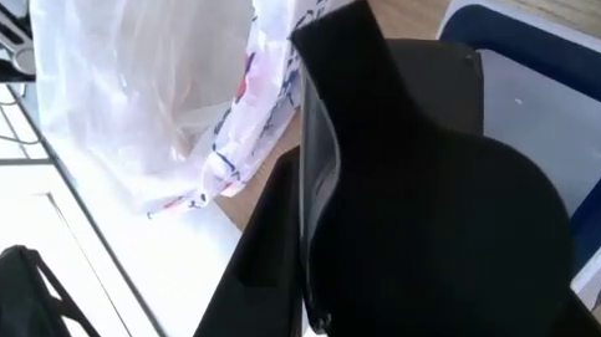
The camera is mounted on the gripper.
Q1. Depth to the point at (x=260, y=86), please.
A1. About 246 millimetres.

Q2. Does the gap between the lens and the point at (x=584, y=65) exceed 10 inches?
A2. no

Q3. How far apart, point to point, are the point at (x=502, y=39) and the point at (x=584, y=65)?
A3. ~28 millimetres

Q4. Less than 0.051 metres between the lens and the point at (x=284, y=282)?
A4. no

